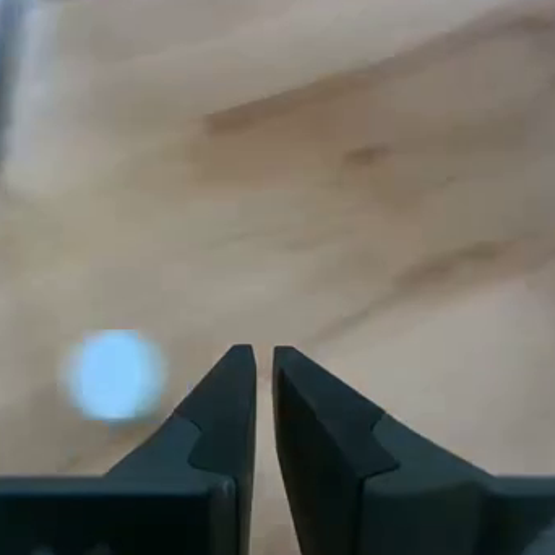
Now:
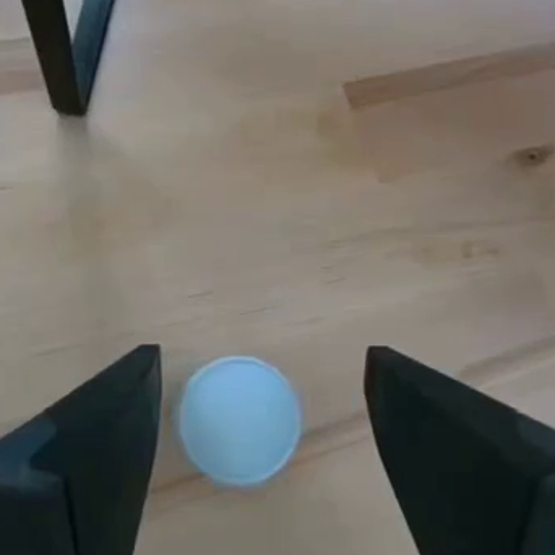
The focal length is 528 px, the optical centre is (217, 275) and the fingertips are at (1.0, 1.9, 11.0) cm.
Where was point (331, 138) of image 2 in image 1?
[198, 164]
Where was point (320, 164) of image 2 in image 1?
[190, 185]
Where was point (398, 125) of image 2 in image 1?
[250, 146]
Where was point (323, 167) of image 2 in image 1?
[193, 188]
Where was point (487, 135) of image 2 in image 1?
[324, 143]
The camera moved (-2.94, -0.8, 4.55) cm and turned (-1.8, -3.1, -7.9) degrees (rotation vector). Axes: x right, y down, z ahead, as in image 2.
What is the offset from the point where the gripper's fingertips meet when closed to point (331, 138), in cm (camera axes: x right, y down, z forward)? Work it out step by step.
Match in image 1: (198, 164)
Lens distortion: small
Corrected for the turn = (198, 164) rotated by (1.8, 3.1, 7.9) degrees = (243, 147)
Disparity in x = 243 − 331 = -88 px
Pixels from centre = 243 − 217 = 26 px
Depth = (focal length × move right − pixels from centre × move ahead) ÷ disparity = (528 × (-2.94) − 26 × 4.55) ÷ (-88) = (-1552.32 − 118.3) ÷ (-88) = -1670.62 ÷ (-88) = 19.0 cm
Right of the camera = (x − centre x) × depth ÷ focal length = (331 − 217) × 19.0 ÷ 528 = 4.1 cm
Down from the camera = (y − centre y) × depth ÷ focal length = (138 − 275) × 19.0 ÷ 528 = -4.9 cm
From the fingertips = (right, down, depth) − fingertips = (4.1, -4.9, 19.0) − (1.0, 1.9, 11.0) = (3.1, -6.8, 8.0) cm
If I closed now, would that point be between the fingertips? no
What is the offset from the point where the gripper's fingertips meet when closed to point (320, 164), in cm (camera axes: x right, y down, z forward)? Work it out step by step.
Match in image 1: (190, 185)
Lens distortion: small
Corrected for the turn = (190, 185) rotated by (1.8, 3.1, 7.9) degrees = (232, 167)
Disparity in x = 232 − 320 = -88 px
Pixels from centre = 232 − 217 = 15 px
Depth = (focal length × move right − pixels from centre × move ahead) ÷ disparity = (528 × (-2.94) − 15 × 4.55) ÷ (-88) = (-1552.32 − 68.25) ÷ (-88) = -1620.57 ÷ (-88) = 18.4 cm
Right of the camera = (x − centre x) × depth ÷ focal length = (320 − 217) × 18.4 ÷ 528 = 3.6 cm
Down from the camera = (y − centre y) × depth ÷ focal length = (164 − 275) × 18.4 ÷ 528 = -3.9 cm
From the fingertips = (right, down, depth) − fingertips = (3.6, -3.9, 18.4) − (1.0, 1.9, 11.0) = (2.6, -5.8, 7.4) cm
If I closed now, would that point be between the fingertips? no
